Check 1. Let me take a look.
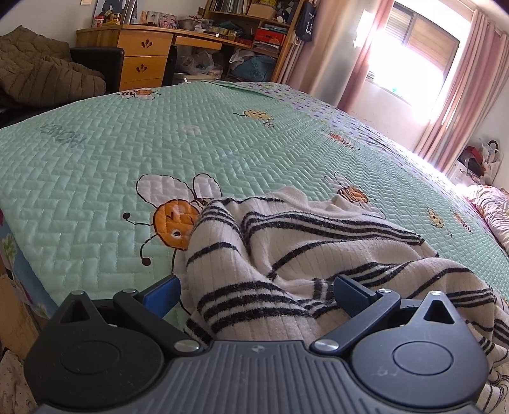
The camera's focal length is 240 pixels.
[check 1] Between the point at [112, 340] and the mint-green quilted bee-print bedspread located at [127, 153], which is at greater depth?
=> mint-green quilted bee-print bedspread located at [127, 153]
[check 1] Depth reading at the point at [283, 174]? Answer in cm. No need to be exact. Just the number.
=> 41
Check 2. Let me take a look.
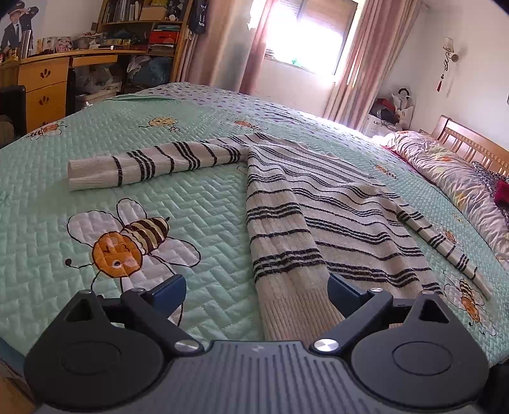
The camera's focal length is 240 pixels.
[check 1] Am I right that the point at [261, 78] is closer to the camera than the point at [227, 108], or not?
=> No.
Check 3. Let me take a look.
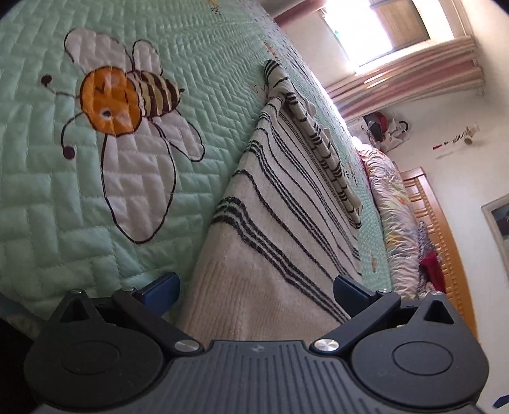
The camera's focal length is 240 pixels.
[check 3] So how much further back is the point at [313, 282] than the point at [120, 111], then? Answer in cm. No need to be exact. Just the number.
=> 13
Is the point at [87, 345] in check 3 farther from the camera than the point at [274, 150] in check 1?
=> No.
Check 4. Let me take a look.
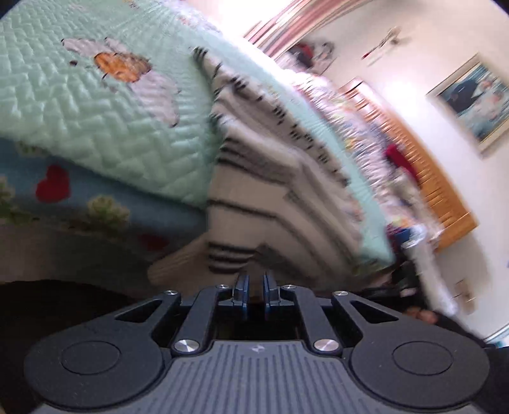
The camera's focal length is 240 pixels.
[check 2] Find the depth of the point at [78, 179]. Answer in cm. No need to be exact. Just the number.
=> 26
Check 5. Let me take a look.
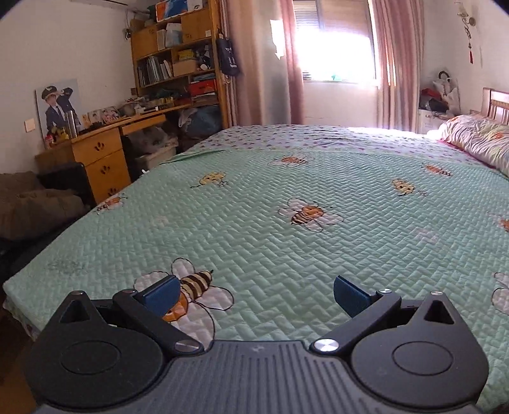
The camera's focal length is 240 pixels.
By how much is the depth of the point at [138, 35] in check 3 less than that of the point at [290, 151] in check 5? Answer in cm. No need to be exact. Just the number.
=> 82
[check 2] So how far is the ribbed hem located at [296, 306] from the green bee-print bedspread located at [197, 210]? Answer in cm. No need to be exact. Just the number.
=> 18
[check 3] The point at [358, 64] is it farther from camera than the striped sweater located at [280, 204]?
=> Yes.
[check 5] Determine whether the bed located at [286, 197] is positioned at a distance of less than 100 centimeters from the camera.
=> Yes.
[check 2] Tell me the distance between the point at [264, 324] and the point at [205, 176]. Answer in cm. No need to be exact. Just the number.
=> 28
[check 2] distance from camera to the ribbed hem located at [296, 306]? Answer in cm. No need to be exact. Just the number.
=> 22
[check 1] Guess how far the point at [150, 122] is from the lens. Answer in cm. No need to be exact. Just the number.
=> 40
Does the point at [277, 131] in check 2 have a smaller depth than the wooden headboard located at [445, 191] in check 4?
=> Yes.
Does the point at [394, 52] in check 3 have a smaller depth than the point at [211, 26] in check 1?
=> No.
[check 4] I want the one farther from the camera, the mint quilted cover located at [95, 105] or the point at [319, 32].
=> point at [319, 32]
